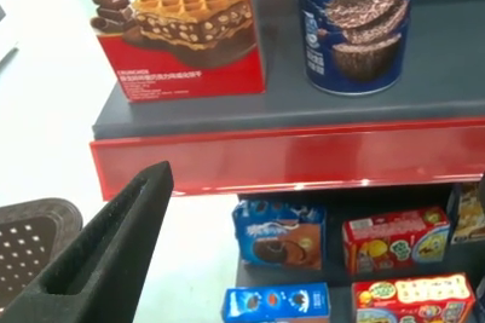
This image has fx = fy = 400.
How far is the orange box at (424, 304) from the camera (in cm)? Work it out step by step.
Actual size ≈ 13.8 cm
Edge pixels: (355, 310), (474, 300)
Apparent size = √((474 - 355)² + (310 - 300)²) = 119 px
Distance from the camera = focal length · actual size / apparent size = 400 · 13.8 / 119 = 46.4 cm
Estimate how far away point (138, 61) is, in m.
0.228
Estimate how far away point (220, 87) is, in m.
0.241
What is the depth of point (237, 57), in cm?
22.7
